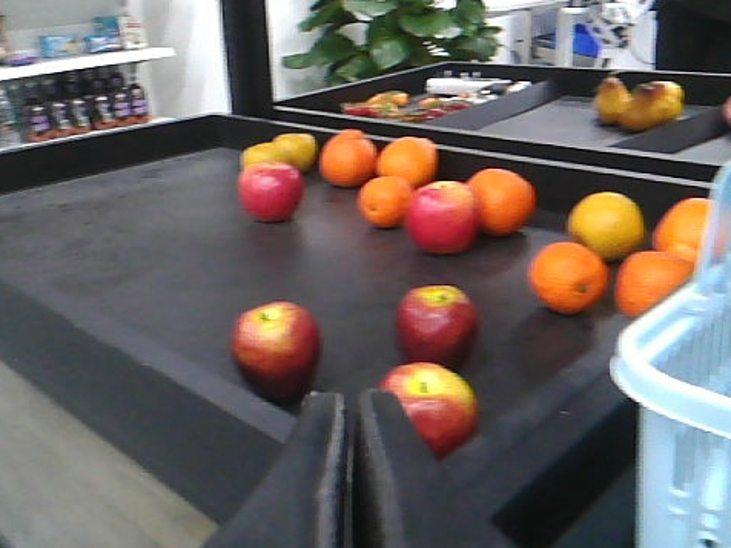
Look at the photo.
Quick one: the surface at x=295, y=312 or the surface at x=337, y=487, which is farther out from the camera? Between the surface at x=337, y=487 and the surface at x=295, y=312, the one lying at greater depth is the surface at x=295, y=312.
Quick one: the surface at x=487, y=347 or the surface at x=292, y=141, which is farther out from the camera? Between the surface at x=292, y=141 and the surface at x=487, y=347, the one lying at greater depth is the surface at x=292, y=141.
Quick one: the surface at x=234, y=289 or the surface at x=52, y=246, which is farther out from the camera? Between the surface at x=52, y=246 and the surface at x=234, y=289, the one lying at greater depth is the surface at x=52, y=246.
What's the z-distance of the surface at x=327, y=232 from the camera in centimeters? The camera sees the surface at x=327, y=232 at a depth of 108.2 cm.
